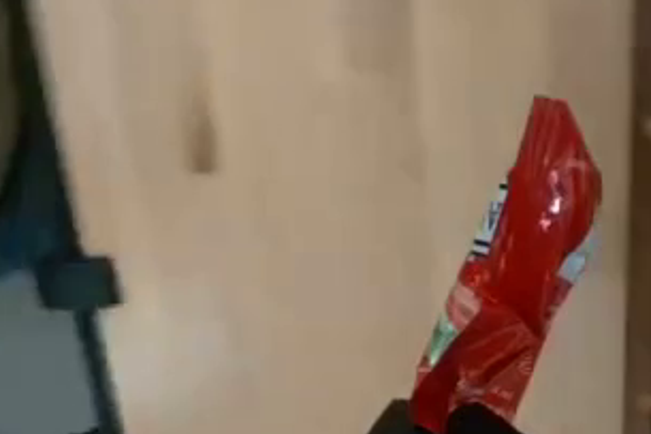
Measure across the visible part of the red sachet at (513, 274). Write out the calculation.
Physical size ≈ 1.6 cm
Opposite edges: (468, 254), (564, 297)
Size in the image = sqrt((564 - 468)^2 + (297 - 254)^2) = 105 px
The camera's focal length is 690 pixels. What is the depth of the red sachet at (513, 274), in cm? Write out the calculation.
Distance = focal length * physical size / size in the image = 690 * 1.6 / 105 = 10.5 cm
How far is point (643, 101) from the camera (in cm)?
21.7
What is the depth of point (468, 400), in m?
0.10
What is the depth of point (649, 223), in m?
0.23
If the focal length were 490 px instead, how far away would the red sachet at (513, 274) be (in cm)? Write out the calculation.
Distance = focal length * physical size / size in the image = 490 * 1.6 / 105 = 7.5 cm
